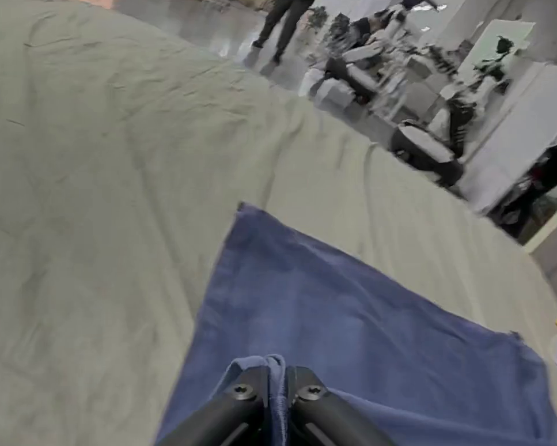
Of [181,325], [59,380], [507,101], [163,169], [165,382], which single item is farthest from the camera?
[507,101]

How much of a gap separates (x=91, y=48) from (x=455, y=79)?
8.386ft

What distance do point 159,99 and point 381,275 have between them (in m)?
0.407

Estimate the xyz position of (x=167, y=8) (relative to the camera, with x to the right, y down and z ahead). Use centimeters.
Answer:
(-135.4, -263.0, 331.9)

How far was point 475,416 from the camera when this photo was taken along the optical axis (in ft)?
0.992

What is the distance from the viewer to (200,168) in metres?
0.380

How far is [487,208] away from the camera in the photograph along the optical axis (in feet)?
8.350

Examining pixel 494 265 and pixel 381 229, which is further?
pixel 494 265

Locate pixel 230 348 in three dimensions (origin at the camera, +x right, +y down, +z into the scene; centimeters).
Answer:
(-3.5, 9.2, 22.9)

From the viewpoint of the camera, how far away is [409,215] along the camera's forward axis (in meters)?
0.619

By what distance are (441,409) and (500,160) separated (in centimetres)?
315.0

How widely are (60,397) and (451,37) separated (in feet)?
20.097

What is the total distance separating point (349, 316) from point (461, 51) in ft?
19.529

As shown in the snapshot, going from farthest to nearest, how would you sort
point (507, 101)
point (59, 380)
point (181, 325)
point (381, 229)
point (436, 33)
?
point (436, 33), point (507, 101), point (381, 229), point (181, 325), point (59, 380)

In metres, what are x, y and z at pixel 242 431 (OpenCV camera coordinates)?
(-0.009, 0.051, 0.070)

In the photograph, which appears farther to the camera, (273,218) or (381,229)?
(381,229)

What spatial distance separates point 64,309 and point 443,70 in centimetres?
295.9

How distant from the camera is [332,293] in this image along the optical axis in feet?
1.091

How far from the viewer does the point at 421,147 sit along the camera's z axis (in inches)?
99.24

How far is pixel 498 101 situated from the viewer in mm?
3055

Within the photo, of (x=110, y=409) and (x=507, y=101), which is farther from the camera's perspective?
(x=507, y=101)

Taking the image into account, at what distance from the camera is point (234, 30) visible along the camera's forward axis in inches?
150.53

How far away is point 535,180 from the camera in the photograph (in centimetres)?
311.1
